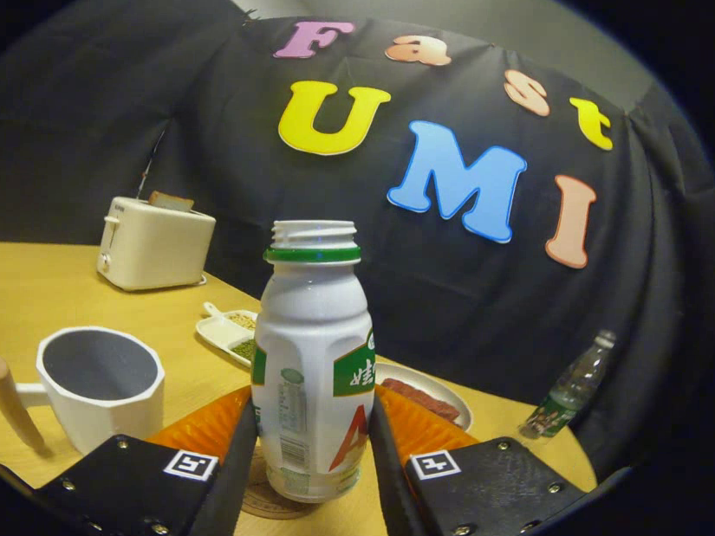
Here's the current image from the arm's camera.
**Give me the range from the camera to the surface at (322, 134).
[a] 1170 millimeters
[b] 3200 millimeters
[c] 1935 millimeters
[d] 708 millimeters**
d

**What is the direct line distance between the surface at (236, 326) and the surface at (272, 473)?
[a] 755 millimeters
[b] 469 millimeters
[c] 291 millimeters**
c

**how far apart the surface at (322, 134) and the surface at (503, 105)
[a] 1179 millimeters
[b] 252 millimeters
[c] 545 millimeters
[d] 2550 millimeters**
c

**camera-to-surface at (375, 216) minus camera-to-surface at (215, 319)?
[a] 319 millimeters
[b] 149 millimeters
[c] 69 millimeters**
a

